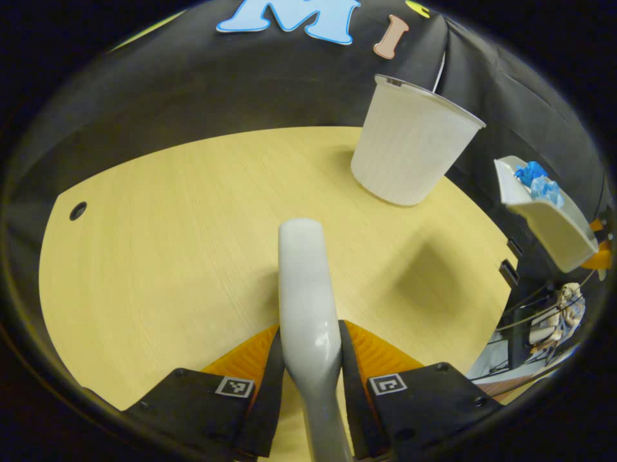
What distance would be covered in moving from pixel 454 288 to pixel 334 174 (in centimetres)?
31.7

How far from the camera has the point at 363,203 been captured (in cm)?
34.1

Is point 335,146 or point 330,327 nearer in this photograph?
point 330,327

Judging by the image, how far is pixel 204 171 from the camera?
1.074 feet

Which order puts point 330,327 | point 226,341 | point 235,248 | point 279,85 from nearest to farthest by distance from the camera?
1. point 330,327
2. point 226,341
3. point 235,248
4. point 279,85

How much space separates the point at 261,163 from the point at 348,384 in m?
0.39

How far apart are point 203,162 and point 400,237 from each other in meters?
0.39

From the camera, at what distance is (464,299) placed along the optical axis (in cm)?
24.5

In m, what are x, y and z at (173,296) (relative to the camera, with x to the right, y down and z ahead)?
(-0.154, 0.084, 0.188)

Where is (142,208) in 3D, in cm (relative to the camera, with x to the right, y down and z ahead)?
(-26.9, -4.2, 25.2)

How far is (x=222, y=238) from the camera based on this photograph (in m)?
0.25

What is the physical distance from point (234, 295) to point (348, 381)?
16.8 centimetres

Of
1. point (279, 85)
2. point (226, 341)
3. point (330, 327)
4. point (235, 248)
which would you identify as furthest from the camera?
point (279, 85)

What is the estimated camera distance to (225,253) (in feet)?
0.78

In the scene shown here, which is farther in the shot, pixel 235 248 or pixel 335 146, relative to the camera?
pixel 335 146

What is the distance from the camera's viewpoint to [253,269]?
231mm

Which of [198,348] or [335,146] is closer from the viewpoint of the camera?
[198,348]

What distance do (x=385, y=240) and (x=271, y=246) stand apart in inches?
6.65

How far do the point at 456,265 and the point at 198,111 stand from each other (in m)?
0.61

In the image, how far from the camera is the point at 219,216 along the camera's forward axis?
0.27 m

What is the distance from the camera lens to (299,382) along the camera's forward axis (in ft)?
0.31

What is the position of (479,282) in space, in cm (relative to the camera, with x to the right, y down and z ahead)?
(31.7, 10.6, 27.3)

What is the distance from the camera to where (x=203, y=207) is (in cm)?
27.5
